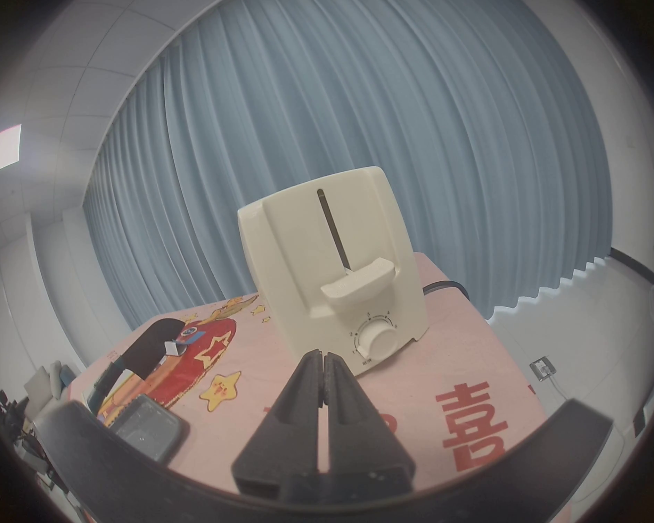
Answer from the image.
How far back from the lens is the spot at column 387, row 209?
The spot at column 387, row 209 sits 5.0 in from the camera.
What's the camera's distance to the spot at column 431, row 284?
The spot at column 431, row 284 sits 8.5 in from the camera.
quick check: the spot at column 459, row 218 or the spot at column 400, row 239 closer to cam?
Of the spot at column 459, row 218 and the spot at column 400, row 239, the camera is closer to the spot at column 400, row 239.
